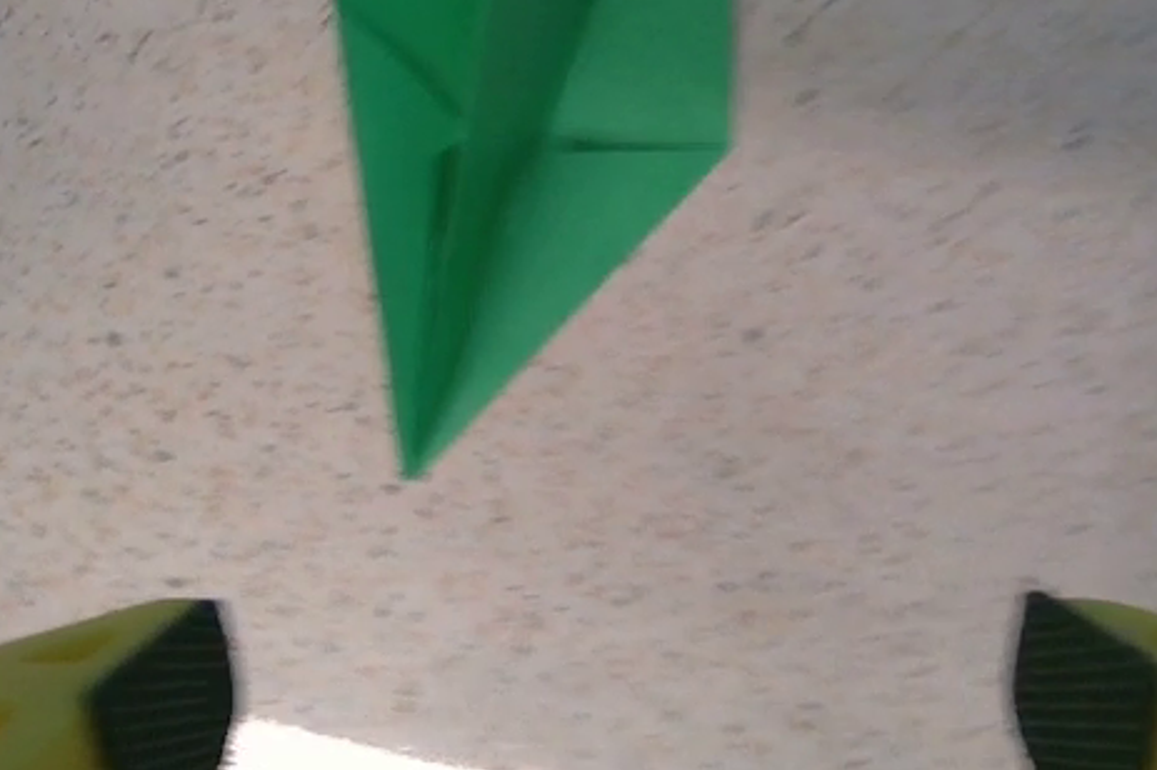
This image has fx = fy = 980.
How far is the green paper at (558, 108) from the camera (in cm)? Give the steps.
True size ≈ 10.3 cm
Opposite edges: (353, 113), (727, 105)
Size in pixels = √((727 − 353)² + (113 − 105)²) = 374 px
Distance from the camera = focal length × true size ÷ size in pixels = 980 × 10.3 ÷ 374 = 27.0 cm
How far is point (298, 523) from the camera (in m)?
0.282
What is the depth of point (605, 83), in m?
0.280
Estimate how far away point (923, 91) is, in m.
0.272
